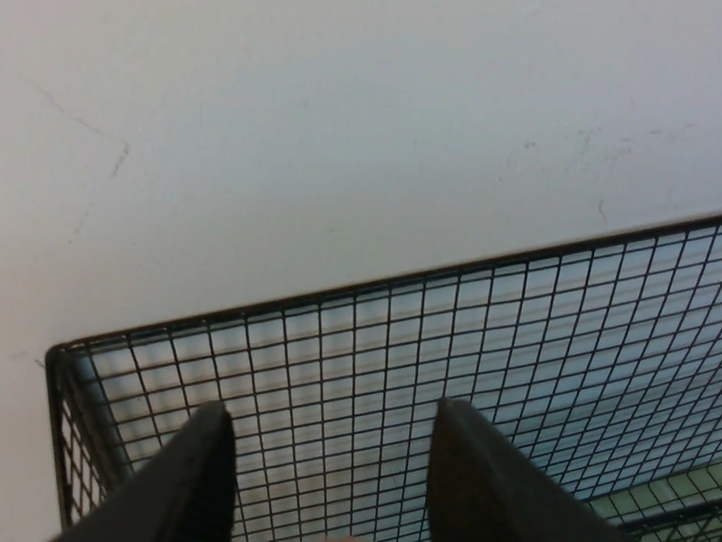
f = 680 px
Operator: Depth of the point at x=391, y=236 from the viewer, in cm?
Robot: Roughly 23.1 cm.
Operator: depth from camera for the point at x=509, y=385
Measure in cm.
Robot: Roughly 31.7 cm.
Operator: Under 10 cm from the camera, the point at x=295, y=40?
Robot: No.
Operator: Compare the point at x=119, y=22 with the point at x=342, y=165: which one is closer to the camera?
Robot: The point at x=119, y=22.
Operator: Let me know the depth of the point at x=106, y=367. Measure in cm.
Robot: Roughly 22.3 cm.
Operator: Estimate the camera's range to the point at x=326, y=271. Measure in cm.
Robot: Roughly 23.1 cm.
